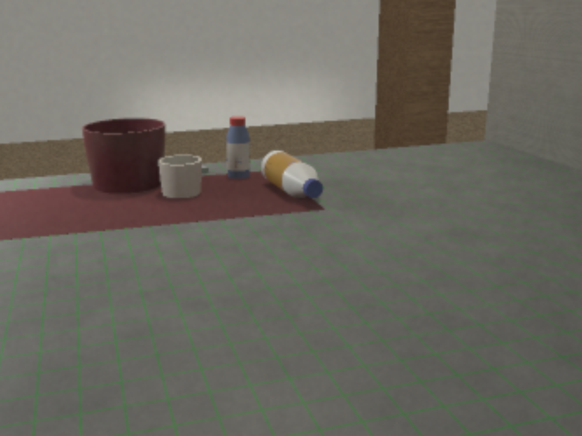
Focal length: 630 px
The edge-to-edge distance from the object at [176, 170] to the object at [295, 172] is 11 cm.
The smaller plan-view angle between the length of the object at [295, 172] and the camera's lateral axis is 66 deg.
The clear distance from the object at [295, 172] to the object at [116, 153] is 18 cm.
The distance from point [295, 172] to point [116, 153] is 31 cm.
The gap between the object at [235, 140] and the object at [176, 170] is 9 cm.
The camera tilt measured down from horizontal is 19 deg.
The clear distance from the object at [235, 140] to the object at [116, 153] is 12 cm.
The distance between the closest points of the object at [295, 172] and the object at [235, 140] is 5 cm.
